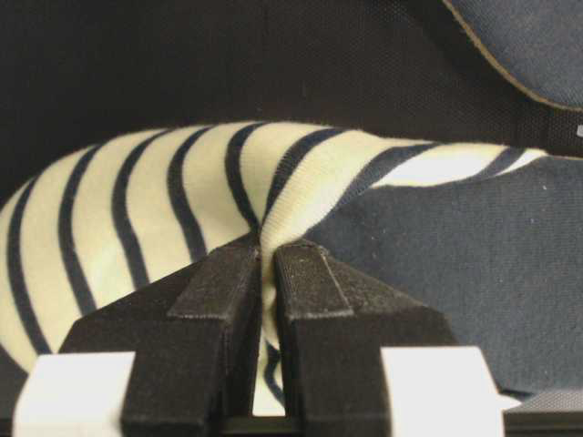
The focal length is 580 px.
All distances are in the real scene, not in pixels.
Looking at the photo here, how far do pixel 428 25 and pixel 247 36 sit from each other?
0.06 metres

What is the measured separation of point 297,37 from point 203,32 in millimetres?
31

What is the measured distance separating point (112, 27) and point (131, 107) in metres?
0.03

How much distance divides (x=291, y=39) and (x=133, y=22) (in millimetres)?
53

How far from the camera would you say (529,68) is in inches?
7.29

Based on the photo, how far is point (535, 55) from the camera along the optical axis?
0.601 ft

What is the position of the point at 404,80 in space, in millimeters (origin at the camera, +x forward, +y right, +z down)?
(193, 41, -45)

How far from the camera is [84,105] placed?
0.20 metres

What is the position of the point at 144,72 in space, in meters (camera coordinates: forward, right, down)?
(0.195, -0.046, -0.048)

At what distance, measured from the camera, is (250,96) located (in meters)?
0.20

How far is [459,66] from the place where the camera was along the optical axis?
191 millimetres

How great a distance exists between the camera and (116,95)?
197 mm

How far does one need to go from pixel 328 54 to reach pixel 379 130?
0.102ft

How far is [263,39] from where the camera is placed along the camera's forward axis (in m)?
0.19

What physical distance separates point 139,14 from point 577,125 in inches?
5.94

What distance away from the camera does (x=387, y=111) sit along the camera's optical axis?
0.643 feet

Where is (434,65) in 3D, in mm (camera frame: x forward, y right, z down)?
(191, 51, -50)

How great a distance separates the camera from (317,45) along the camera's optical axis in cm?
19.2
